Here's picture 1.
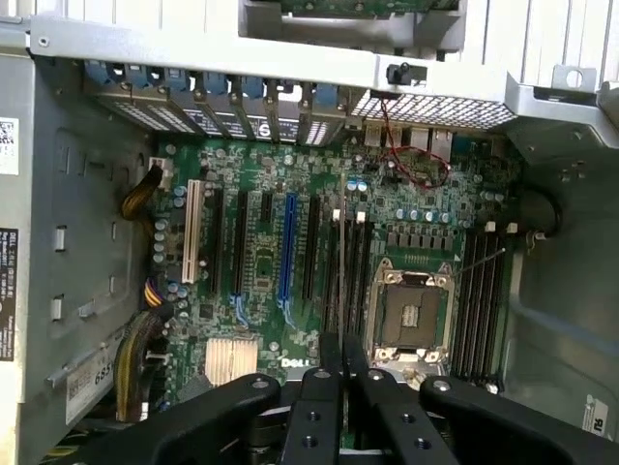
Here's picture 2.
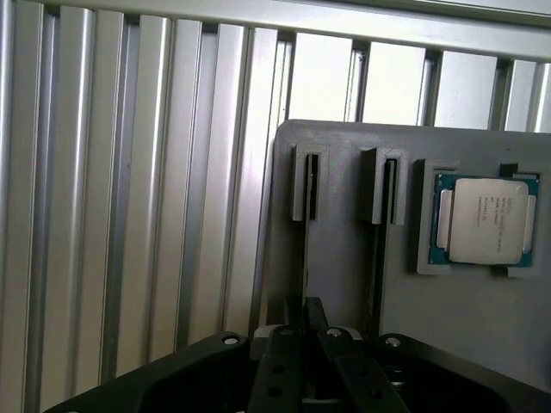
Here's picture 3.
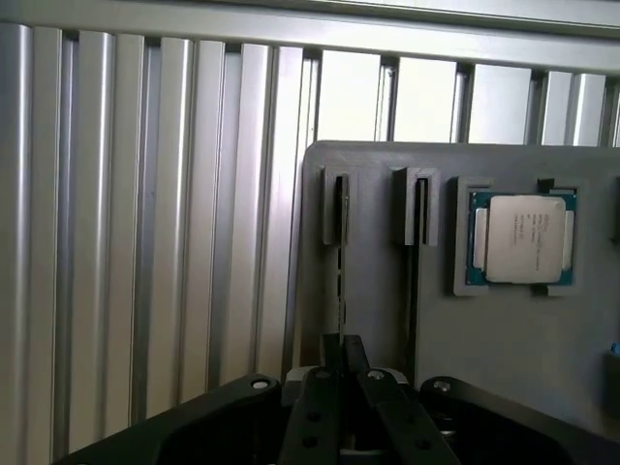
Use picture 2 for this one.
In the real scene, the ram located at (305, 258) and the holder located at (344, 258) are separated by 0.026 metres, point to point.
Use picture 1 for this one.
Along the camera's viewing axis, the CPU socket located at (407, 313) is 0.348 metres out.
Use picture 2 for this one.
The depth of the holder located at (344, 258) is 0.176 metres.
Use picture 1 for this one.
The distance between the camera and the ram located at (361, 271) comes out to 0.340 metres.
